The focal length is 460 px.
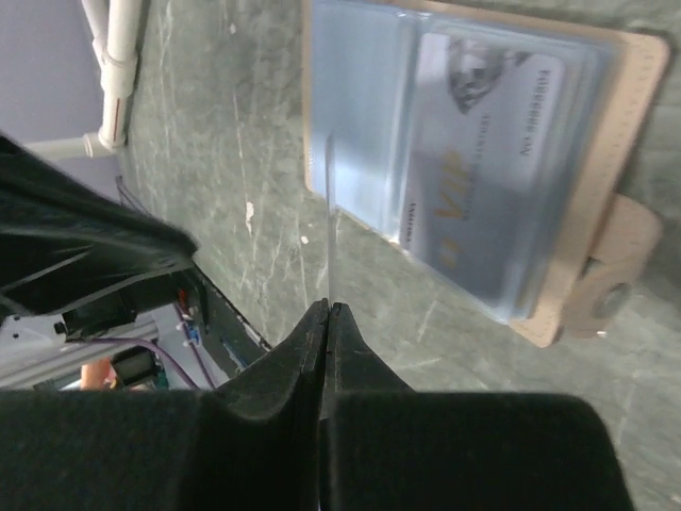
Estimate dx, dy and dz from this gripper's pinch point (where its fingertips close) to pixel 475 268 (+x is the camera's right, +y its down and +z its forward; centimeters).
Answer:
(5.3, -1.3, 2.0)

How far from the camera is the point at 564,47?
121 millimetres

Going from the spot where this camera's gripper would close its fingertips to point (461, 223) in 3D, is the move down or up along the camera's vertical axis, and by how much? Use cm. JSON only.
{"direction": "up", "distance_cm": 3.0}

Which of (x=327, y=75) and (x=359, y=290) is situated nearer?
(x=327, y=75)

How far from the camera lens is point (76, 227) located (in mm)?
178

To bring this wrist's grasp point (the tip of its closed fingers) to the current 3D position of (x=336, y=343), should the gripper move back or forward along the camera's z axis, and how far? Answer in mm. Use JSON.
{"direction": "back", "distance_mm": 46}

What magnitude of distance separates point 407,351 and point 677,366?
0.423ft

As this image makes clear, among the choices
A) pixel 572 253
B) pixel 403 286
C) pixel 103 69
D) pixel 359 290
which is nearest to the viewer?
pixel 572 253

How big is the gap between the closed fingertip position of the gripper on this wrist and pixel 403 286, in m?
0.087

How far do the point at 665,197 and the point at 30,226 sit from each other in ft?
0.687

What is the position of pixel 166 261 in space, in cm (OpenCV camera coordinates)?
(-7.4, 0.2, 19.6)

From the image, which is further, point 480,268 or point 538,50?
point 480,268

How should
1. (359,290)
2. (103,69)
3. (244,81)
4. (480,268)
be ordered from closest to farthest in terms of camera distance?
(480,268)
(359,290)
(244,81)
(103,69)

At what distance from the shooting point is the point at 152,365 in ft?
3.342

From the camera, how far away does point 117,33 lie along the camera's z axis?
1.439 feet

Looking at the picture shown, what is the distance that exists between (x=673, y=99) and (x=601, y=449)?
0.119m

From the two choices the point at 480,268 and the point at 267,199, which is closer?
the point at 480,268

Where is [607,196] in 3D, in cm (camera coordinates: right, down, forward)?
(7.8, -1.7, 13.2)

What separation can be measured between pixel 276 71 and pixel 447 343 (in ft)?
0.588

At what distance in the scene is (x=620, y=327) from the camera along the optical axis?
0.142 meters

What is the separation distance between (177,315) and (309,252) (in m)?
0.468

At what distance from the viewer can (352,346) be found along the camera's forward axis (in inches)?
3.99

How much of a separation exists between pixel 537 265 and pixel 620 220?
3.0 centimetres

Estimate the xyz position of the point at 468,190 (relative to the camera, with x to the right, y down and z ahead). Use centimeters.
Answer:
(4.5, -2.3, 16.1)

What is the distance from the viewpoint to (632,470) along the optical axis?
154 mm

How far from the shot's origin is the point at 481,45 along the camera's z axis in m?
0.140

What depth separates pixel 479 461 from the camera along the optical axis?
3.0cm
